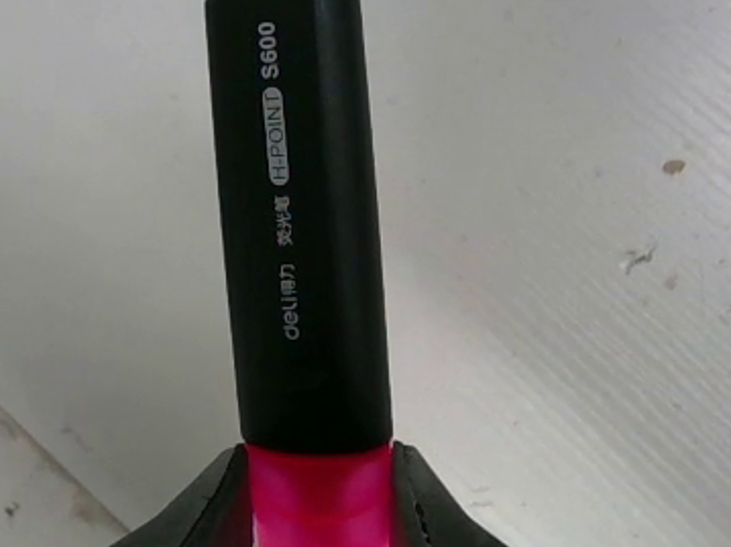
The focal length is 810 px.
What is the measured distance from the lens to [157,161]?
0.265 m

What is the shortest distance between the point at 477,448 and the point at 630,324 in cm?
5.9

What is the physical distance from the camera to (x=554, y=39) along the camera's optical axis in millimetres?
239

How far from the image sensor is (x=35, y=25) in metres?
0.271

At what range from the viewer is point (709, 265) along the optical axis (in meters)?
0.234

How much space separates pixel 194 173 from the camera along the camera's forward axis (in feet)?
0.861

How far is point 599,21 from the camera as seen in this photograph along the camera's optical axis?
0.777ft

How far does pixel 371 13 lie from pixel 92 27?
3.60 inches

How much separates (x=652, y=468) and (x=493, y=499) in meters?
0.049

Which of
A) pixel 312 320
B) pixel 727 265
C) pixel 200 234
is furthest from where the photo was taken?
pixel 200 234

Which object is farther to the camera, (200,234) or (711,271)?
(200,234)

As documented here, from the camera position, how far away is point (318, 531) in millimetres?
136

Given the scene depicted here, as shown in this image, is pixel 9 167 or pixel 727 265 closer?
pixel 727 265

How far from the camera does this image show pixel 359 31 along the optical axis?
128 millimetres

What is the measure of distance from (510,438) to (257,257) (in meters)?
0.143

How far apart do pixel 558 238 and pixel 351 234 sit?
12.9 cm

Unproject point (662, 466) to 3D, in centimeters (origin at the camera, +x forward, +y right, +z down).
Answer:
(23.8, 9.0, 5.8)

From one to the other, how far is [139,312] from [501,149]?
0.421 feet

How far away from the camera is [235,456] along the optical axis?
133 millimetres

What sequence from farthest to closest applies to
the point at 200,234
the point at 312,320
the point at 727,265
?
the point at 200,234
the point at 727,265
the point at 312,320

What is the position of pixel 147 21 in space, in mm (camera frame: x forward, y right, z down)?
(263, -69, -79)

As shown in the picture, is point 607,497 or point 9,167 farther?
point 9,167

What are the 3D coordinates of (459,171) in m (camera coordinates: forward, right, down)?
(0.246, 0.028, -0.030)
